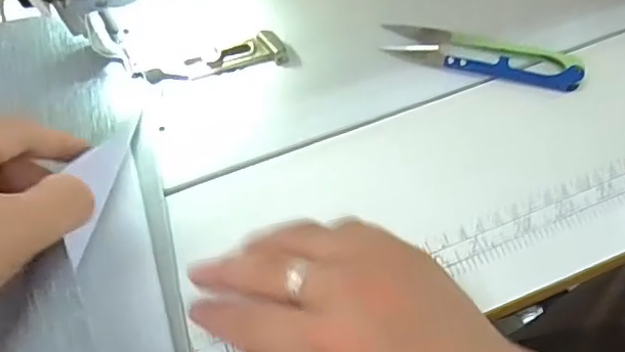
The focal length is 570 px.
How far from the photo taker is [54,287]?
0.759 ft

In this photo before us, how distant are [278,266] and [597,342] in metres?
0.478

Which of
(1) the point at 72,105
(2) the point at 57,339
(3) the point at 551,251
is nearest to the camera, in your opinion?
(2) the point at 57,339

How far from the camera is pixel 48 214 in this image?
0.231 metres

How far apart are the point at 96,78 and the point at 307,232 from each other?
17.0cm

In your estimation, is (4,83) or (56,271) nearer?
(56,271)

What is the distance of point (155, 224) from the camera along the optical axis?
30.0cm

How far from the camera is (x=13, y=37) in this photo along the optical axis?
352 mm

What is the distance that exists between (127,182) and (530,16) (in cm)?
25.2

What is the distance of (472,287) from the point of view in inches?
18.79

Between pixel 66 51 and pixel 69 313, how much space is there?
0.177 metres

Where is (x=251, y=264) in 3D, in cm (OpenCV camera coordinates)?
(-2.4, 3.7, 24.1)

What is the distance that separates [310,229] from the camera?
0.242 meters

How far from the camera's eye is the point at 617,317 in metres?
0.546

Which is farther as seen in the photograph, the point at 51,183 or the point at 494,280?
the point at 494,280

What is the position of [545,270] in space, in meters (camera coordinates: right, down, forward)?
(0.188, 0.076, 0.440)

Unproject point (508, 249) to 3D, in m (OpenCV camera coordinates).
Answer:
(0.100, 0.037, 0.281)

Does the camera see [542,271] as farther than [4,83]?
Yes

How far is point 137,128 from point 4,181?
0.078 metres

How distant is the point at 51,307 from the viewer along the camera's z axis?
0.226 metres

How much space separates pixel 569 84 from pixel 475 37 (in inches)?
2.45

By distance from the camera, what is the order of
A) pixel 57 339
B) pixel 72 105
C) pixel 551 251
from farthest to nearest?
pixel 551 251, pixel 72 105, pixel 57 339

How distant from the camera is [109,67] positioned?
342 mm
